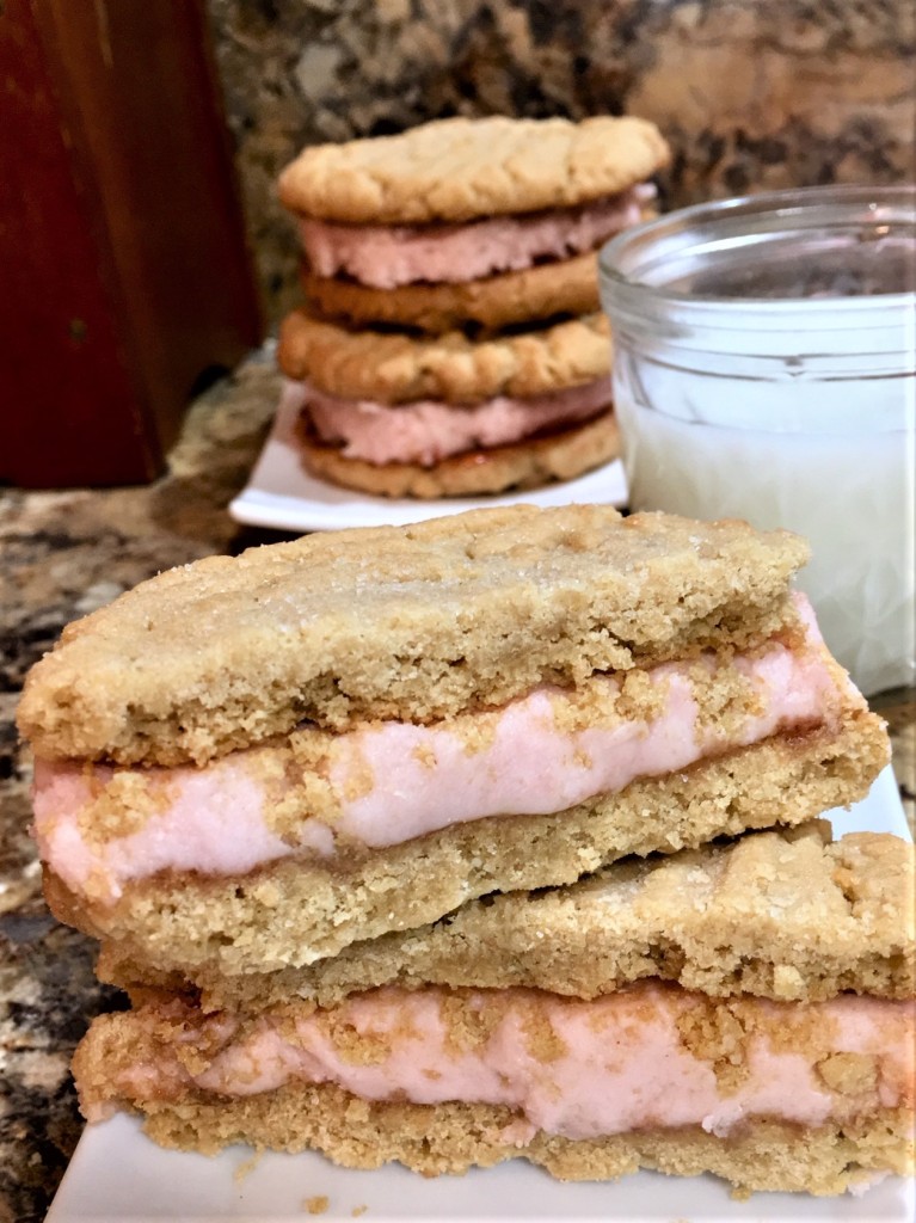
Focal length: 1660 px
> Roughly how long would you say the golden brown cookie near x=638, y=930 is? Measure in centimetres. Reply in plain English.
The longest side of the golden brown cookie near x=638, y=930 is approximately 8.5 cm.
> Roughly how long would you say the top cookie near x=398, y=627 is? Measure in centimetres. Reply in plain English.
The longest side of the top cookie near x=398, y=627 is approximately 8.3 cm.
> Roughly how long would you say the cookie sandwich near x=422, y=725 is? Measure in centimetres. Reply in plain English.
The longest side of the cookie sandwich near x=422, y=725 is approximately 8.4 cm.
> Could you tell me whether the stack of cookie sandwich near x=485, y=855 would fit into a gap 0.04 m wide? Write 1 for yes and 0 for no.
0
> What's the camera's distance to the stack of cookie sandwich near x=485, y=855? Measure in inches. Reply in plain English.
In this image, the depth of the stack of cookie sandwich near x=485, y=855 is roughly 6.9 in.
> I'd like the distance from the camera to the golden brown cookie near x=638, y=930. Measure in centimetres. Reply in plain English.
The range from the camera to the golden brown cookie near x=638, y=930 is 17.2 cm.
